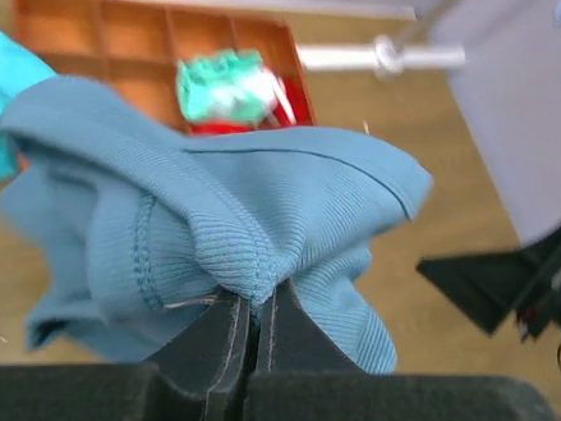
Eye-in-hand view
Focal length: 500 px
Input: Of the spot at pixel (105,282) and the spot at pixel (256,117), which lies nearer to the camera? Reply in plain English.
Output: I'd say the spot at pixel (105,282).
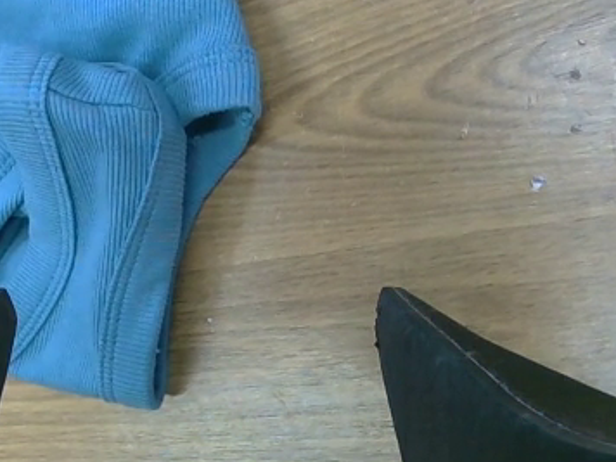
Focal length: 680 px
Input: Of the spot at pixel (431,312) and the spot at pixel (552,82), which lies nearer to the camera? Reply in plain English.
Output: I'd say the spot at pixel (431,312).
